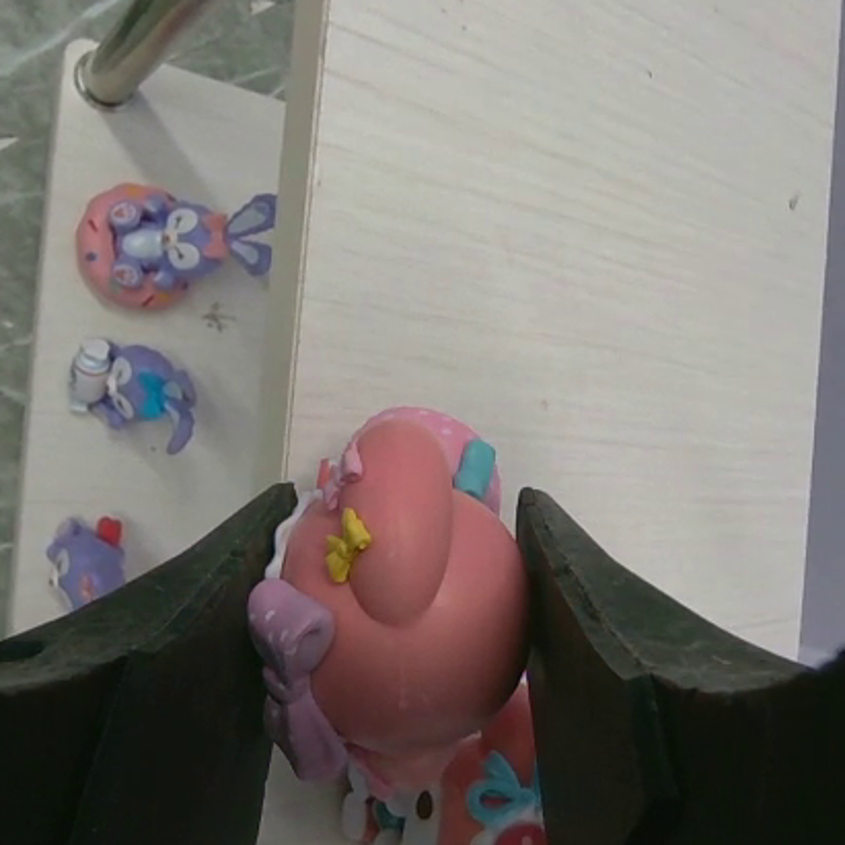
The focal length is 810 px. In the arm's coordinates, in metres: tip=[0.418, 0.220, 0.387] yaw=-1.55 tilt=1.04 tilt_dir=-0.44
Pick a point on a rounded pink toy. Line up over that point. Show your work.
Rounded pink toy: at (420, 613)
Spot straight below the gripper: (405, 505)
Gap right in the image ≈ -0.020 m
Gap up in the image ≈ -0.011 m
Image right, in the arm's axes = (cos(yaw), sin(yaw)) = (cos(-1.55), sin(-1.55)) = (0.021, -1.000)
Image up, in the arm's axes = (-sin(yaw), cos(yaw)) = (1.000, 0.021)
Move = gap right × image right + gap up × image up = -0.020 × (0.021, -1.000) + (-0.011) × (1.000, 0.021) = (-0.011, 0.020) m
New position = tip + move = (0.418, 0.220) + (-0.011, 0.020) = (0.407, 0.240) m
Distance to move = √((-0.011)² + 0.020²) = 0.023 m
Already lined up (within 0.02 m)? 0.023 ≥ 0.02, so no
